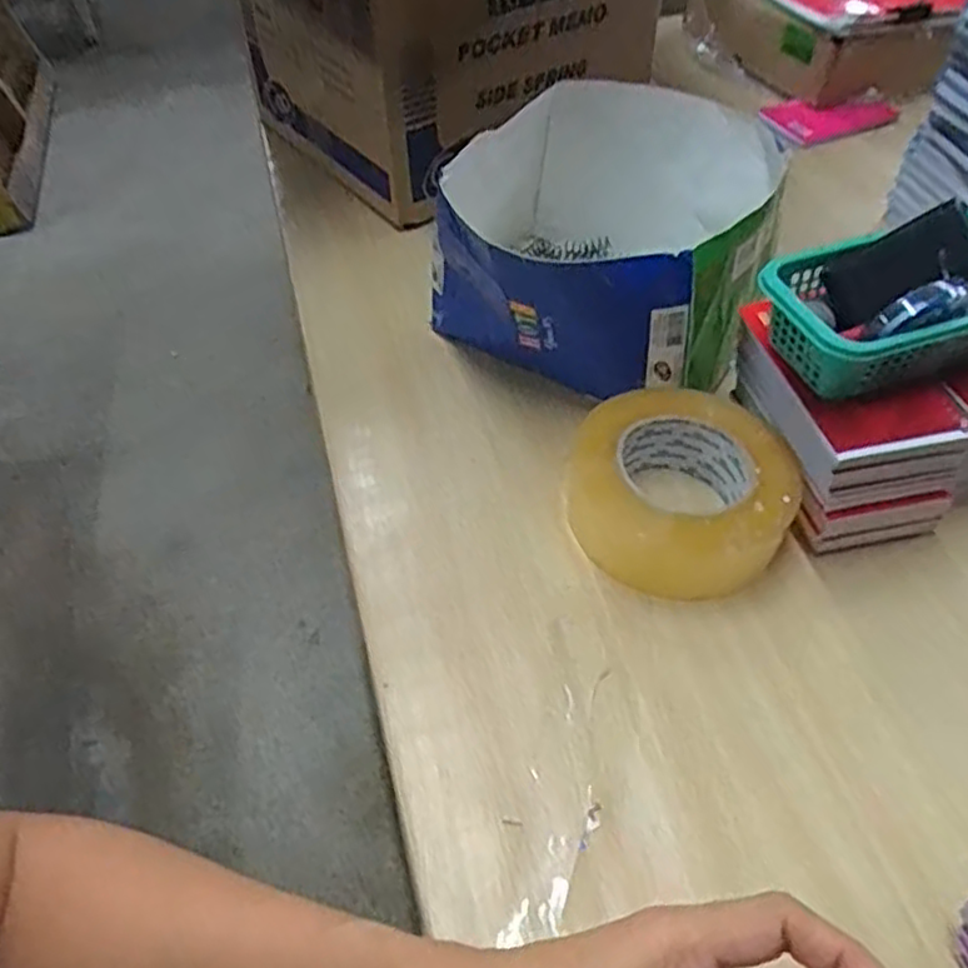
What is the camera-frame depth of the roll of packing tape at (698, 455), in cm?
48.9
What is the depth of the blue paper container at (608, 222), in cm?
58.4
